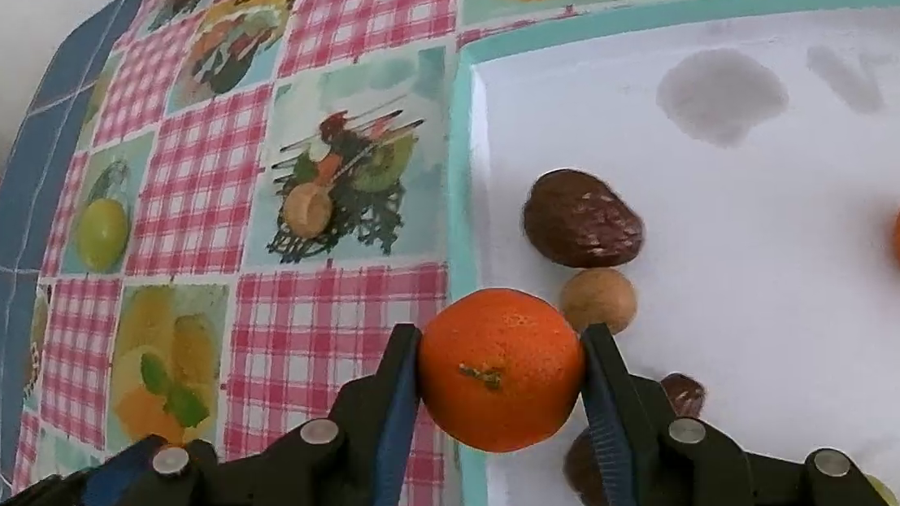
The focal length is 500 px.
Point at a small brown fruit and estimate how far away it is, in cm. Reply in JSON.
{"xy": [600, 295], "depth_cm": 15.8}
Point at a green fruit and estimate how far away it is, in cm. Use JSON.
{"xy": [102, 221], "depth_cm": 25.0}
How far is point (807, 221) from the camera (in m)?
0.165
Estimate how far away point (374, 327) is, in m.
0.202
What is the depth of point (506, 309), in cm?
10.3
